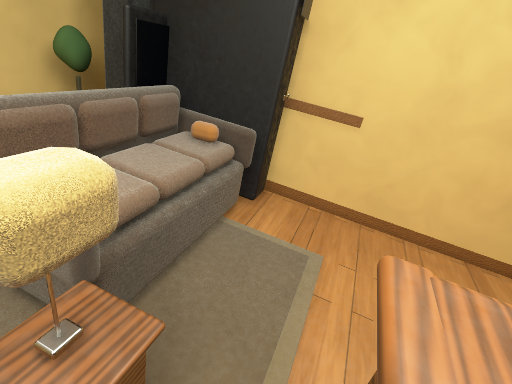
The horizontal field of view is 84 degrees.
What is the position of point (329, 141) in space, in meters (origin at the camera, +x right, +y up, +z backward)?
(0.660, 0.454, -2.568)

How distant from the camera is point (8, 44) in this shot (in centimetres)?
225.7

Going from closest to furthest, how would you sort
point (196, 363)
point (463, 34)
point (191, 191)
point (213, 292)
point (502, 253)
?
point (196, 363), point (213, 292), point (191, 191), point (463, 34), point (502, 253)

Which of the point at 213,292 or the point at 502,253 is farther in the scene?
the point at 502,253

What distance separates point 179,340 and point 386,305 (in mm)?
1202

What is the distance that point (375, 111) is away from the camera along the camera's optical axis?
234.5 cm

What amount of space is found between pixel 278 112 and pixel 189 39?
0.944 metres

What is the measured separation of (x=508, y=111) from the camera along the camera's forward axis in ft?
6.680

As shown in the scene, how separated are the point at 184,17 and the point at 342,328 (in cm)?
252.4

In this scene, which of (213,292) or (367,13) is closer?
(213,292)

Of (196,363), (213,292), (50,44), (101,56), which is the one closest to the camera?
(196,363)

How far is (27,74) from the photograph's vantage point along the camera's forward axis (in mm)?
2451

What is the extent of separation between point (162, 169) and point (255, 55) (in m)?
1.200

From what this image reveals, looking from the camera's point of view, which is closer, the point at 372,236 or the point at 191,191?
the point at 191,191

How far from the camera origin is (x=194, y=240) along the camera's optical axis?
6.419 ft

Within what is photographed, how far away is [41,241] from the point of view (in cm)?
46.1

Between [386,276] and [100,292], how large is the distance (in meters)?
0.841

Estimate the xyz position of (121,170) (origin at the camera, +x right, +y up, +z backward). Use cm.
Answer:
(-75.7, 12.1, -160.9)

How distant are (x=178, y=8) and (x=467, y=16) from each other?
2106mm

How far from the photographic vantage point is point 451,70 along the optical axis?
2.070 metres

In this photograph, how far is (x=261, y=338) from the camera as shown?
1436 millimetres

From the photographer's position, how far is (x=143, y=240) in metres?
1.379

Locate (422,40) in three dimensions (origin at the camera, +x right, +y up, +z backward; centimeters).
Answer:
(120.5, 109.6, -206.8)
